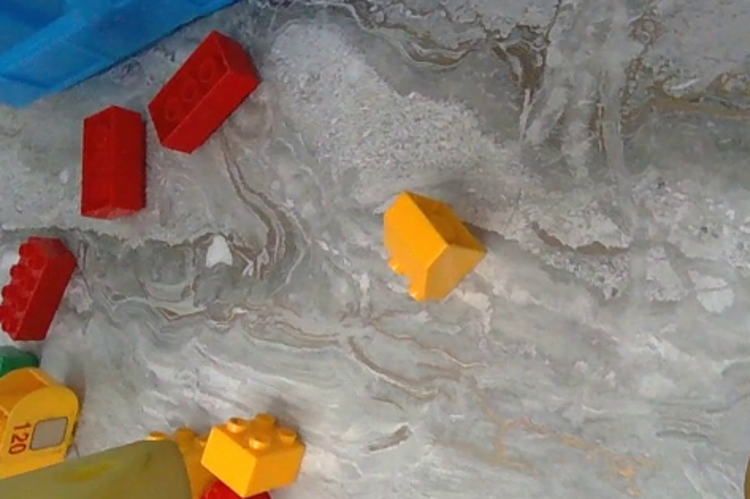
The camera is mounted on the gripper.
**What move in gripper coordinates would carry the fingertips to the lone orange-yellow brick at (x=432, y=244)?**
The TCP reaches the lone orange-yellow brick at (x=432, y=244) after a tool-frame translation of 12 mm left, 33 mm down and 143 mm forward.

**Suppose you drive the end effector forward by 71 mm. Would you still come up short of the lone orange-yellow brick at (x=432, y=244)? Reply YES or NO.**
YES

